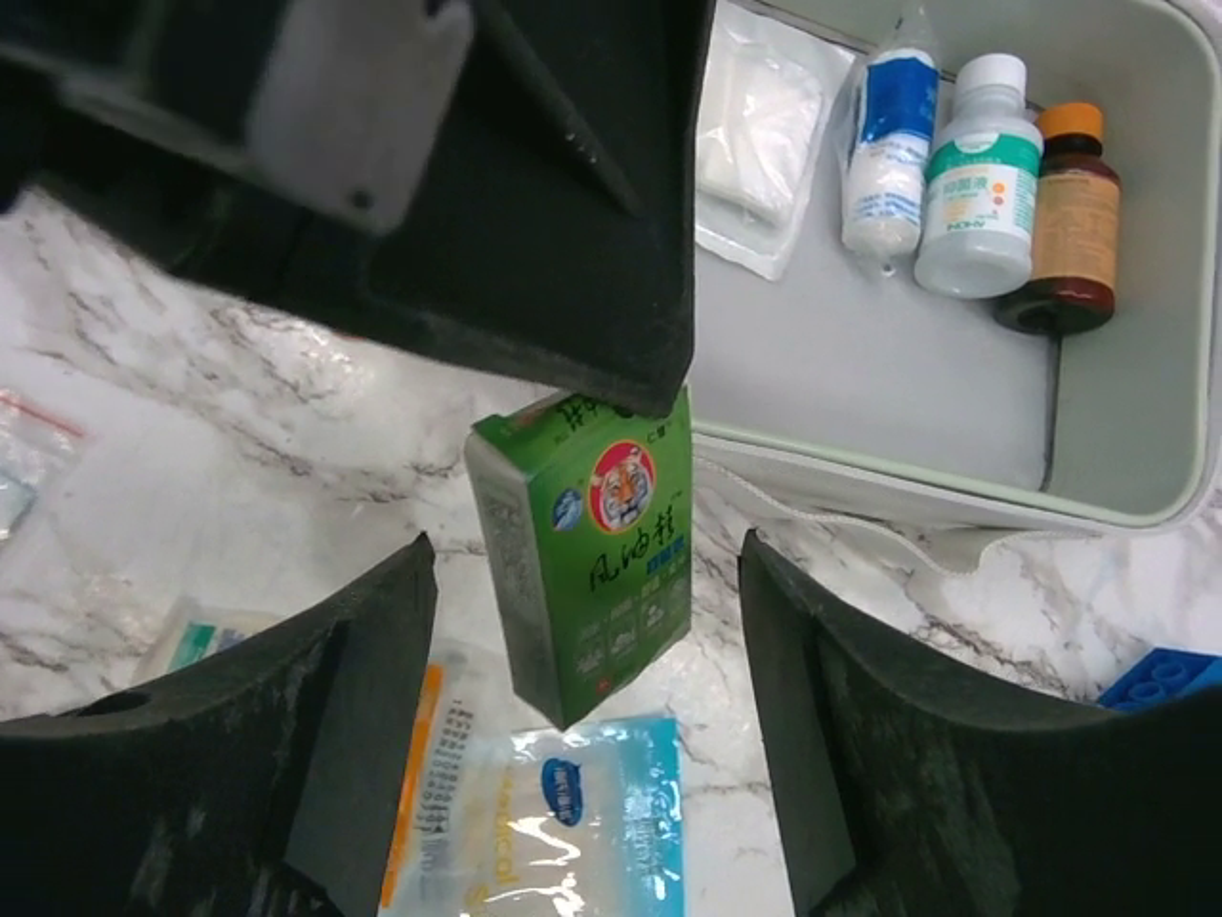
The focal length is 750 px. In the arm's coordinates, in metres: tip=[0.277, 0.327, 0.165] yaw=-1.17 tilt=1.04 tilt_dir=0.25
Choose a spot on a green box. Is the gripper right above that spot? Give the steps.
Green box: at (579, 482)
Going straight down, the gripper lands at: (585, 561)
Gap right in the picture ≈ -0.010 m
Gap up in the picture ≈ 0.010 m
Picture right, in the arm's axes = (cos(yaw), sin(yaw)) = (cos(-1.17), sin(-1.17)) = (0.390, -0.921)
Picture up, in the arm's axes = (-sin(yaw), cos(yaw)) = (0.921, 0.390)
Move = gap right × picture right + gap up × picture up = -0.010 × (0.390, -0.921) + 0.010 × (0.921, 0.390) = (0.005, 0.013) m
Goal = tip + move = (0.277, 0.327) + (0.005, 0.013) = (0.282, 0.340) m
Distance to move = √(0.005² + 0.013²) = 0.014 m
Lined up (within 0.02 m)? 0.014 < 0.02, so yes
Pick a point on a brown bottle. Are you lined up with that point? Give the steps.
Brown bottle: at (1066, 297)
Going straight down, the gripper lands at: (585, 561)
Gap right in the picture ≈ 0.229 m
Gap up in the picture ≈ 0.110 m
Picture right, in the arm's axes = (cos(yaw), sin(yaw)) = (cos(-1.17), sin(-1.17)) = (0.390, -0.921)
Picture up, in the arm's axes = (-sin(yaw), cos(yaw)) = (0.921, 0.390)
Move = gap right × picture right + gap up × picture up = 0.229 × (0.390, -0.921) + 0.110 × (0.921, 0.390) = (0.191, -0.168) m
Goal = tip + move = (0.277, 0.327) + (0.191, -0.168) = (0.468, 0.159) m
Distance to move = √(0.191² + (-0.168)²) = 0.254 m
Lined up (within 0.02 m)? 0.254 ≥ 0.02, so no
